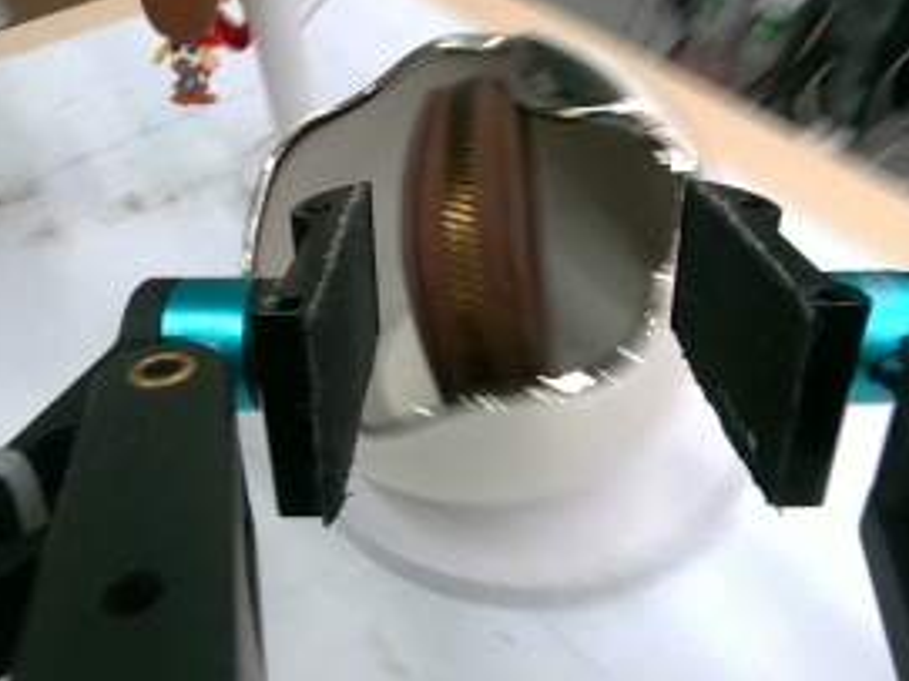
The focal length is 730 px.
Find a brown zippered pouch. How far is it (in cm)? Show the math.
Position in the image: (481, 239)
Edges: (407, 247), (534, 232)
Apparent size = √((534 - 407)² + (247 - 232)²) = 128 px
Actual size ≈ 2.7 cm
Distance = focal length · actual size / apparent size = 730 · 2.7 / 128 = 15.4 cm
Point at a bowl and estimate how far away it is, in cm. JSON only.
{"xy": [313, 172], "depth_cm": 21.8}
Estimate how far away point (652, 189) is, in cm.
16.9
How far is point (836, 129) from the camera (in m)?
1.41
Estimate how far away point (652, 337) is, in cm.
15.0
